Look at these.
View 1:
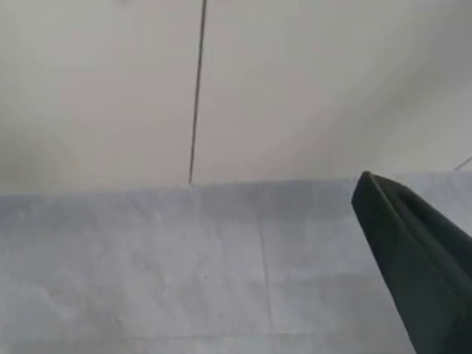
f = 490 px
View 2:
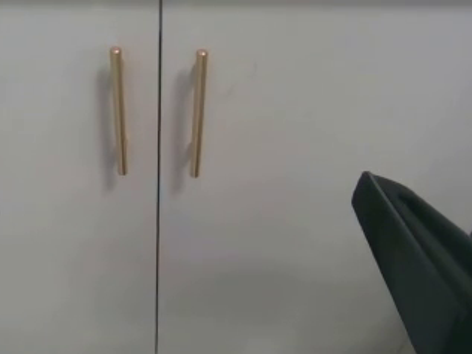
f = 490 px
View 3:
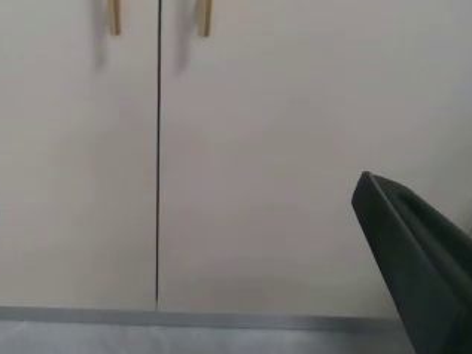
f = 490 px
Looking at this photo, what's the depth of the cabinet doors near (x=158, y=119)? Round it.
51 cm
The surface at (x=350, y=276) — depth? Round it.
68 cm
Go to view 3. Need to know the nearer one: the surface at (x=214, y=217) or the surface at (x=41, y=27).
the surface at (x=41, y=27)
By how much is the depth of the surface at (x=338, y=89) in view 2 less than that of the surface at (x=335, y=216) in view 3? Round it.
11 cm
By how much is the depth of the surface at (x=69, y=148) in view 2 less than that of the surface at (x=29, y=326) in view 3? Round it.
25 cm
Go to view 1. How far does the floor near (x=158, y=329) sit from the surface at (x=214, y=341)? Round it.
9 cm
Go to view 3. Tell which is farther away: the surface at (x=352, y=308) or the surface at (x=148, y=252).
the surface at (x=352, y=308)
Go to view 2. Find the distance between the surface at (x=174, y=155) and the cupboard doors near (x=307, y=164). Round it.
15 cm
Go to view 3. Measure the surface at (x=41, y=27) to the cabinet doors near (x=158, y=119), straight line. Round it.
15 cm
